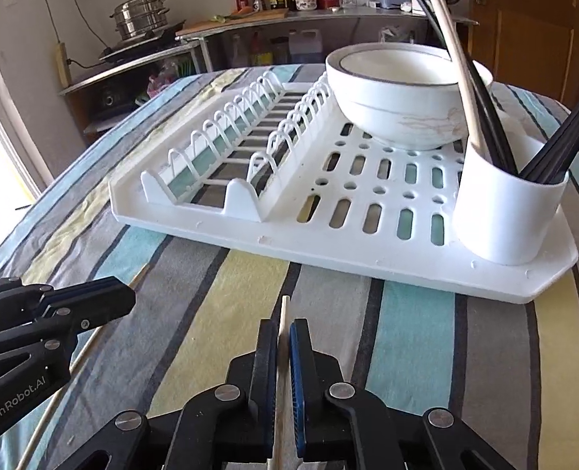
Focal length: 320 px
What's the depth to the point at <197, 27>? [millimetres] 1021 mm.
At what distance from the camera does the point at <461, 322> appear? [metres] 0.155 m.
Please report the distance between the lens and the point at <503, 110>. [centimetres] 33.5 cm.
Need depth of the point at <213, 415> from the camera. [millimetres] 67 mm.
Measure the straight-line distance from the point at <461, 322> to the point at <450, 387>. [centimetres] 4.0 cm.
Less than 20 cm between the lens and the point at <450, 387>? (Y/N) Y.
